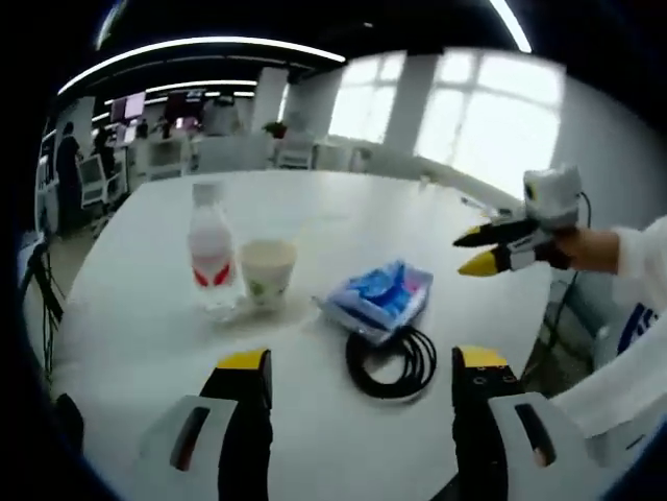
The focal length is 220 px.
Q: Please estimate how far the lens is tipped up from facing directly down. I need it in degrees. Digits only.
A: 60
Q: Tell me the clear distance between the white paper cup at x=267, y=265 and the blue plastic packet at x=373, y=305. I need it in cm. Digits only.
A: 4
